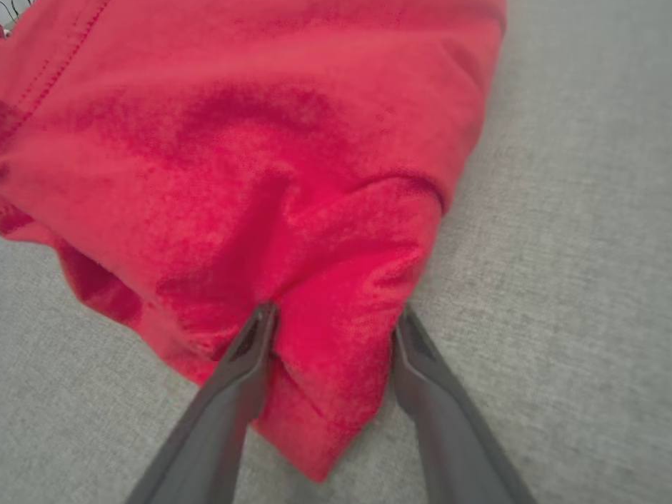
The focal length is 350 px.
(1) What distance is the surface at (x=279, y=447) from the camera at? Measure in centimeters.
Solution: 9.1 cm.
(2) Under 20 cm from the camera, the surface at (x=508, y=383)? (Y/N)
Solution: Y.
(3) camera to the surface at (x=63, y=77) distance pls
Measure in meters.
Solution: 0.116 m.
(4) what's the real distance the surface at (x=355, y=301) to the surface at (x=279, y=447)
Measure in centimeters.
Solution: 4.5 cm.
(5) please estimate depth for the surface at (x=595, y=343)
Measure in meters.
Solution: 0.083 m.
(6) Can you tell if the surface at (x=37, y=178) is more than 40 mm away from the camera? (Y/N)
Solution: Y.
